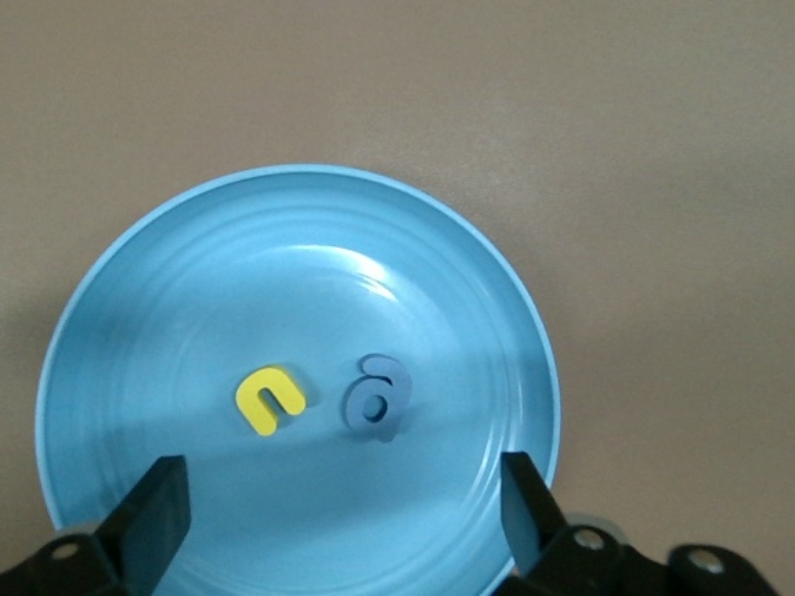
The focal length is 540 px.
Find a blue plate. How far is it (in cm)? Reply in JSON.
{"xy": [304, 270], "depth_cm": 22.0}
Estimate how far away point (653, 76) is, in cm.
23.7
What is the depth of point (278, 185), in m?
0.205
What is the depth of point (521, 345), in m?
0.213
